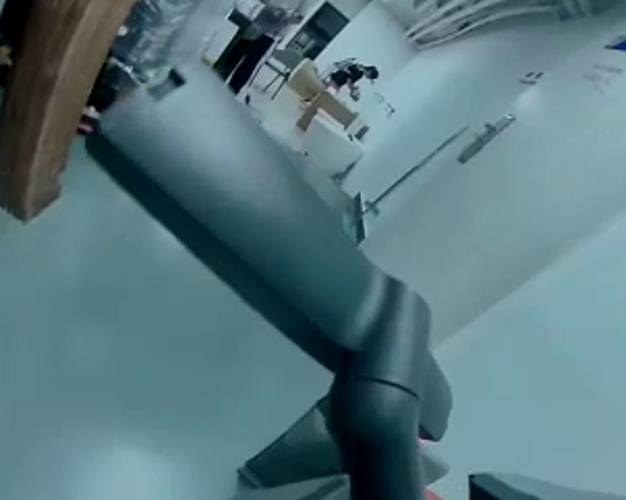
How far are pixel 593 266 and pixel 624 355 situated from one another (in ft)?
0.86

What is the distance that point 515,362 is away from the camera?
2.047ft

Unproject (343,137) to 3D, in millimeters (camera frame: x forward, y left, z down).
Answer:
(3747, -310, -1319)

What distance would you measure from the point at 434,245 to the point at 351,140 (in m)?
2.89

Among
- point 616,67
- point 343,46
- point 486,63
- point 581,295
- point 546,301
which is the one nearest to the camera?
point 581,295

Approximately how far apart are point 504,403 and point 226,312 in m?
0.89

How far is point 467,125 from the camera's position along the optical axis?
5.810 feet

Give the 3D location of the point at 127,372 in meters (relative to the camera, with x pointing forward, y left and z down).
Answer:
(0.717, 0.465, 0.268)

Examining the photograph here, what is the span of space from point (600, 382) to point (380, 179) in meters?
2.30

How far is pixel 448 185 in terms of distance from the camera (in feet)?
4.76

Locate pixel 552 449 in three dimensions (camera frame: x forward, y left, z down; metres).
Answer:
(0.417, -0.468, 0.393)

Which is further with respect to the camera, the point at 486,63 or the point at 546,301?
the point at 486,63

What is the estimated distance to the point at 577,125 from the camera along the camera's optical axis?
0.92m

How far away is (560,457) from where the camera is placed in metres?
0.39

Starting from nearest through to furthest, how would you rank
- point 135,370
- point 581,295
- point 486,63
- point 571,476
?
point 571,476, point 581,295, point 135,370, point 486,63

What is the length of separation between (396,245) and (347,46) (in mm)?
6216

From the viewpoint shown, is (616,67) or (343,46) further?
(343,46)

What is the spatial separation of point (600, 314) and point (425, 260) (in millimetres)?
762

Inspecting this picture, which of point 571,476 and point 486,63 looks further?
point 486,63

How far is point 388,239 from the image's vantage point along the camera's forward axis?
1642mm

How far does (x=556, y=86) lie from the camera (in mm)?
1189

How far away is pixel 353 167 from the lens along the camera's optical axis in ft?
12.66

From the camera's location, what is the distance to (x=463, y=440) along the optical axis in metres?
0.61
